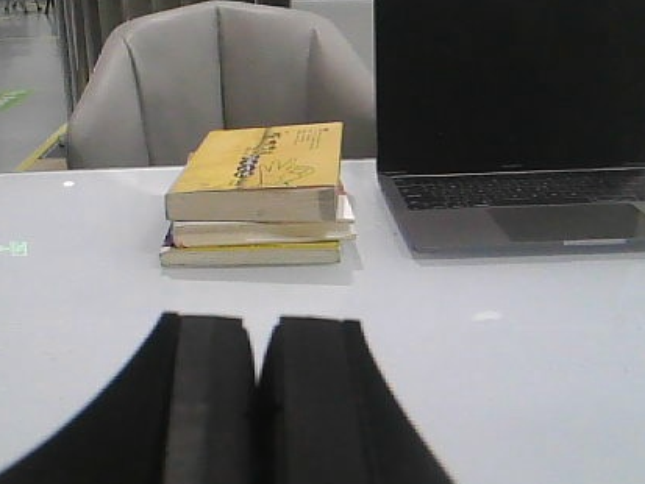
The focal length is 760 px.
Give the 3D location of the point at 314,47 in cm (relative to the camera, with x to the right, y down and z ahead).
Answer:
(-1.2, -29.9, 116.5)

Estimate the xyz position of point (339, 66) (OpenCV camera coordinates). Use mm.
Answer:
(26, -263, 1140)

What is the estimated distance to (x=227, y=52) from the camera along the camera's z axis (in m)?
1.17

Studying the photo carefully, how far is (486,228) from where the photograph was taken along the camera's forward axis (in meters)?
0.69

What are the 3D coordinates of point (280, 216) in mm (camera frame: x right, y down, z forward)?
(-35, -21, 636)

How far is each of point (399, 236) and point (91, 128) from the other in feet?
1.77

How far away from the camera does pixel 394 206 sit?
0.74m

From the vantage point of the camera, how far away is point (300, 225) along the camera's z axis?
2.099 feet

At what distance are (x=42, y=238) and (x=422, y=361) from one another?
39.2 centimetres

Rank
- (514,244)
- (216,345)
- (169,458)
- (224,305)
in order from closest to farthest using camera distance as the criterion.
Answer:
(169,458)
(216,345)
(224,305)
(514,244)

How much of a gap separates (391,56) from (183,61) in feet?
1.46

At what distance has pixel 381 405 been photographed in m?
0.09

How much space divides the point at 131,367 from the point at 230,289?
509 millimetres

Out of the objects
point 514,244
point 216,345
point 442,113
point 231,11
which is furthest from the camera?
point 231,11

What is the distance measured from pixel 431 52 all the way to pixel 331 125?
0.13m

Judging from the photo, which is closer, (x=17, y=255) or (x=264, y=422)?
(x=264, y=422)

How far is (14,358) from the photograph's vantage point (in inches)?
20.11

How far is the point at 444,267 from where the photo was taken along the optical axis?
0.64 m

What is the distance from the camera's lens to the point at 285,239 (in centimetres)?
64.4

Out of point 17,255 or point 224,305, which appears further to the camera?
point 17,255

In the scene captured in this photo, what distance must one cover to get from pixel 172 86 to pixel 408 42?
45.8 centimetres

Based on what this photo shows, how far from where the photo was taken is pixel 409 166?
0.84 meters

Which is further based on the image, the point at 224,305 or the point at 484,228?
the point at 484,228
